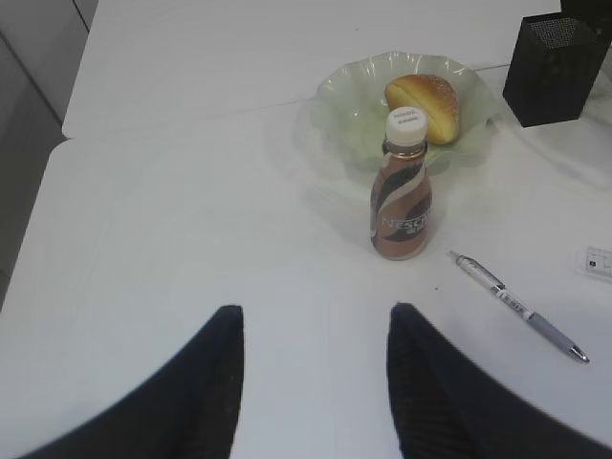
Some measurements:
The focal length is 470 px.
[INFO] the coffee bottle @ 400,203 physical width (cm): 4.7
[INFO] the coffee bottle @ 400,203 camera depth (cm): 41.5
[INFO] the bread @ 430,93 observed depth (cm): 55.3
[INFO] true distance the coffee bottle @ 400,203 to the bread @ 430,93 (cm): 20.1
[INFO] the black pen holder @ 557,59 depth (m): 0.514
